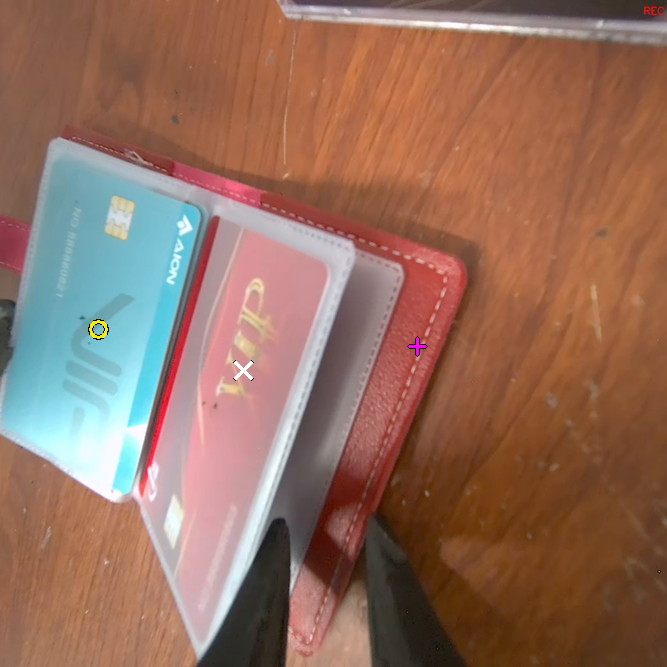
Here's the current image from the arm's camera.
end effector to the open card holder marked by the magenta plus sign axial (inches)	0.5
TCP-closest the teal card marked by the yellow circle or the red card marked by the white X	red card
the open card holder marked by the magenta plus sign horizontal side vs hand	right
